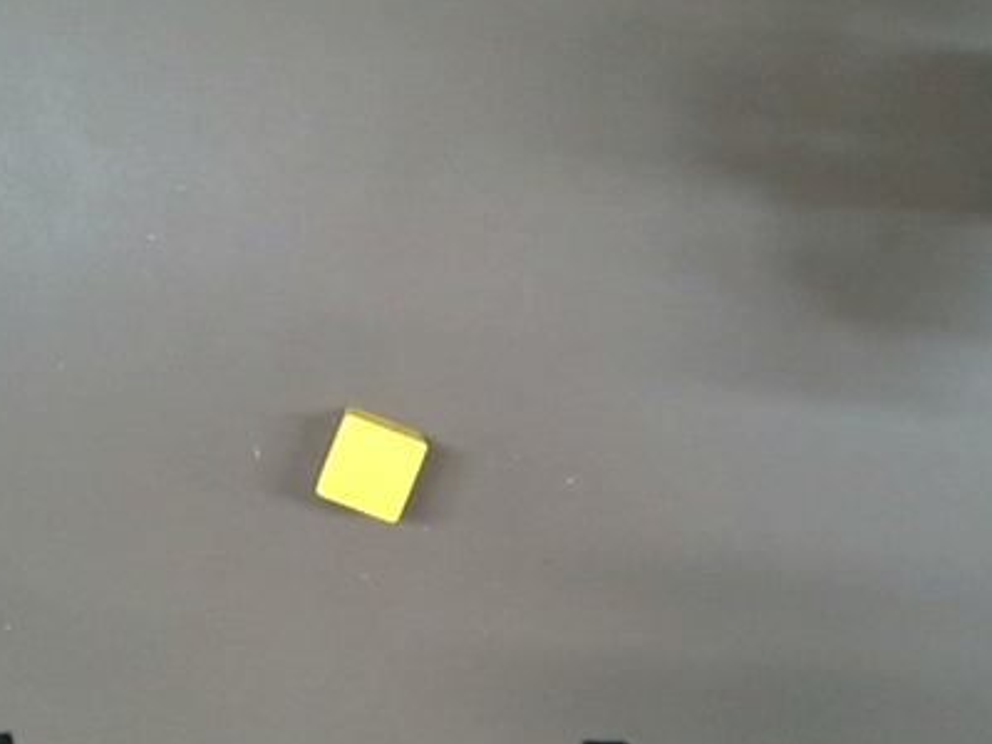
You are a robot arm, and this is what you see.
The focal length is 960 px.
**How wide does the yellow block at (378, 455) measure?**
5.2 cm

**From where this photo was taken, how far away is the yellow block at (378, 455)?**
54.0 cm

